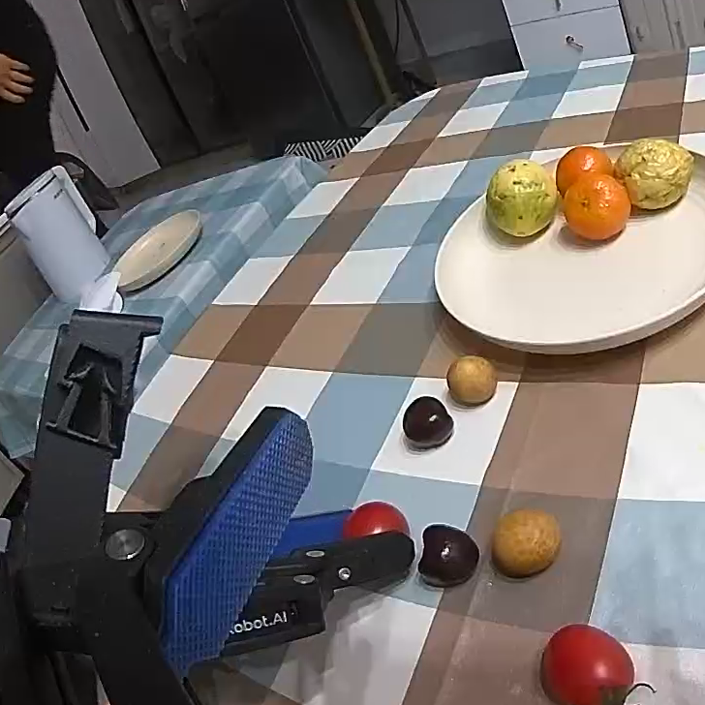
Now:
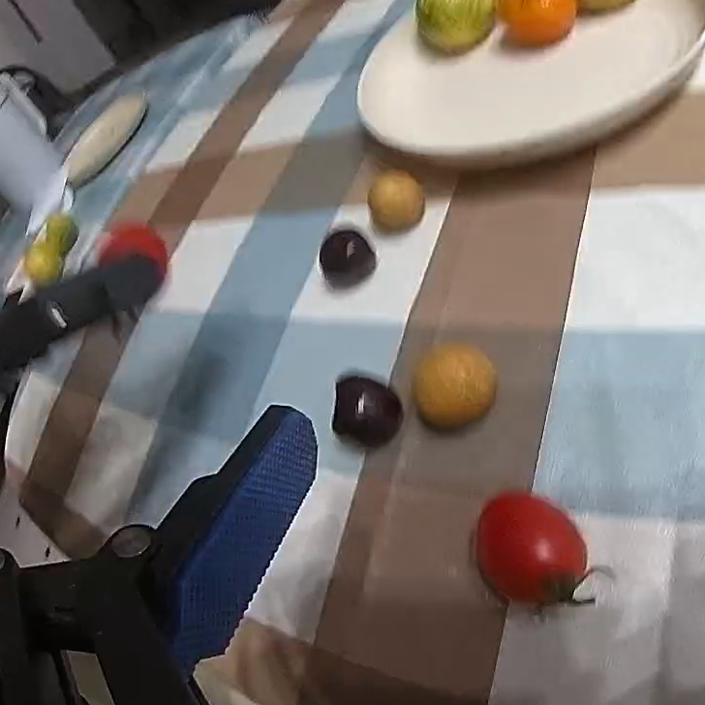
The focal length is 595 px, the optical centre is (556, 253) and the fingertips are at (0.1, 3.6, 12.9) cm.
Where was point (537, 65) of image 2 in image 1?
[594, 259]
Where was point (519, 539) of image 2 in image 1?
[581, 658]
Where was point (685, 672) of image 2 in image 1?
out of view
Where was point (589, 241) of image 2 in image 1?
[639, 427]
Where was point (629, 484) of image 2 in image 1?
[668, 622]
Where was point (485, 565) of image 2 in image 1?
[549, 679]
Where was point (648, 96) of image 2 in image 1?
[692, 303]
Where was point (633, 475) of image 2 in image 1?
[671, 614]
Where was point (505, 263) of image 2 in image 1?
[568, 441]
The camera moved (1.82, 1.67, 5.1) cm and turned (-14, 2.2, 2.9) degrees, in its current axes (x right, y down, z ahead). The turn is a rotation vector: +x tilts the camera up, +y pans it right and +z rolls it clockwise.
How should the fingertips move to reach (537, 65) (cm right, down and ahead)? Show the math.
Same point in image 1: (594, 259)
Lens distortion: too large to triangulate
Estimated depth: about 32.3 cm
Right of the camera: about -1.0 cm
Down from the camera: about -10.6 cm
Offset = (right, down, depth) - fingertips = (-1.0, -10.6, 32.3) - (0.1, 3.6, 12.9) = (-1.1, -14.2, 19.4) cm
Between the fingers? no
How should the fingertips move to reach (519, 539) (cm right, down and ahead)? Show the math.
Same point in image 1: (581, 658)
Lens distortion: too large to triangulate
Estimated depth: about 15.2 cm
Right of the camera: about -1.0 cm
Down from the camera: about 8.0 cm
Offset = (right, down, depth) - fingertips = (-1.0, 8.0, 15.2) - (0.1, 3.6, 12.9) = (-1.1, 4.4, 2.3) cm
Between the fingers? no
